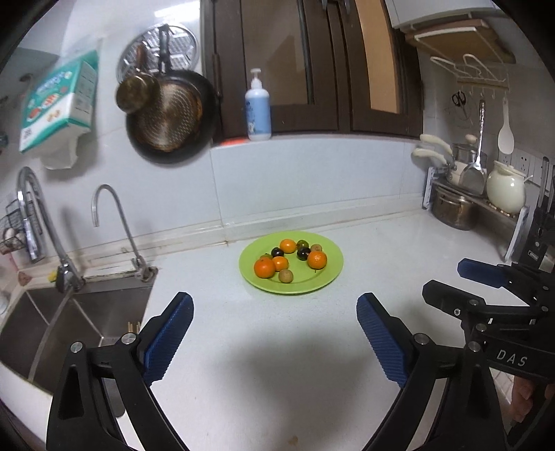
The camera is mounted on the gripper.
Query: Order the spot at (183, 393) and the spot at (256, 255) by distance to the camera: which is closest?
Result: the spot at (183, 393)
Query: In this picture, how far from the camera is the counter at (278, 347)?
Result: 0.281 m
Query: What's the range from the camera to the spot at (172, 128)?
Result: 0.372 m
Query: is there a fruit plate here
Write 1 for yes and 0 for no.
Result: 1
